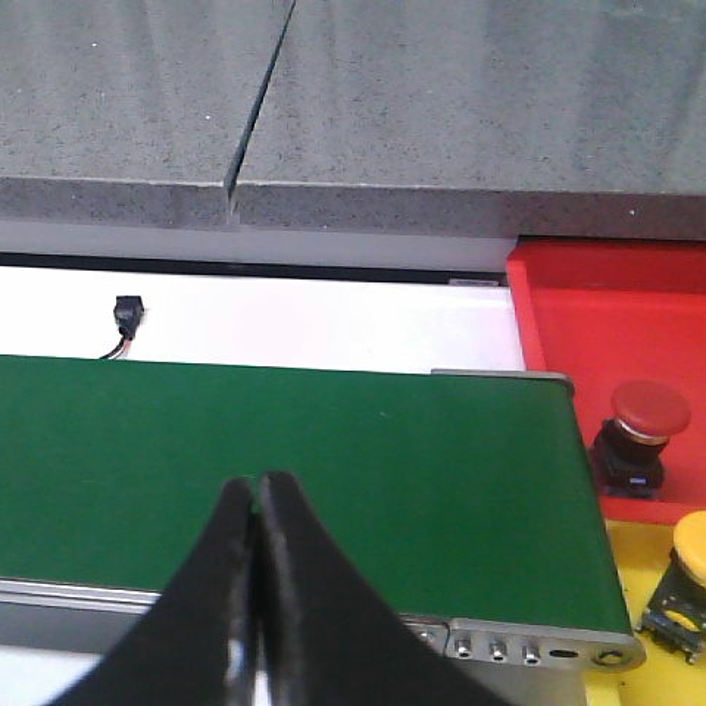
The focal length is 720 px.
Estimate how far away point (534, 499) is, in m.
0.36
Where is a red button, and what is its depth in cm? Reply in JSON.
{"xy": [653, 411], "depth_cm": 38.3}
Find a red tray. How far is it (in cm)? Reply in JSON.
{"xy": [611, 312], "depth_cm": 55.3}
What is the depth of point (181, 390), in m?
0.42
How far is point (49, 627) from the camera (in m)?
0.37
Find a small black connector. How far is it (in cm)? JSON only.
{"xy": [130, 309], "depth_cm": 57.3}
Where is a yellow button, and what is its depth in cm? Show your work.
Location: (702, 530)
Endpoints: (700, 511), (700, 584)
Apparent size = 584 − 511 = 73 px
True size ≈ 3.4 cm
Depth = focal length × true size ÷ apparent size = 720 × 3.4 ÷ 73 = 33.5 cm
